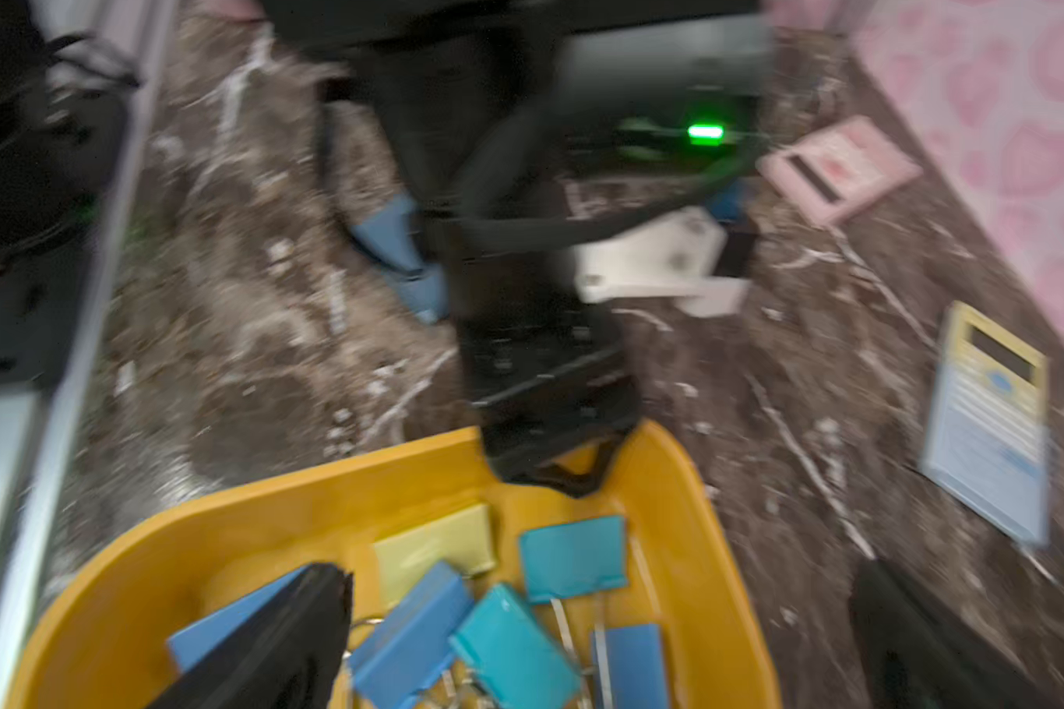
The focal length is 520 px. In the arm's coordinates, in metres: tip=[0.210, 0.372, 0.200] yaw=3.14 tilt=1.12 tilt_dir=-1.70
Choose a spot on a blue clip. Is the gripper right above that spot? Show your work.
Blue clip: at (404, 655)
Where the gripper would land: (500, 660)
Offset right in the image ≈ -0.039 m
Offset up in the image ≈ 0.001 m
Image right, in the arm's axes = (cos(yaw), sin(yaw)) = (cos(3.14), sin(3.14)) = (-1.000, 0.002)
Image up, in the arm's axes = (-sin(yaw), cos(yaw)) = (-0.002, -1.000)
Move = offset right · image right + offset up · image up = -0.039 · (-1.000, 0.002) + 0.001 · (-0.002, -1.000) = (0.039, -0.001) m
New position = tip + move = (0.210, 0.372) + (0.039, -0.001) = (0.249, 0.371) m
Length of the move = √(0.039² + (-0.001)²) = 0.039 m
Lined up (within 0.02 m)? 0.039 ≥ 0.02, so no
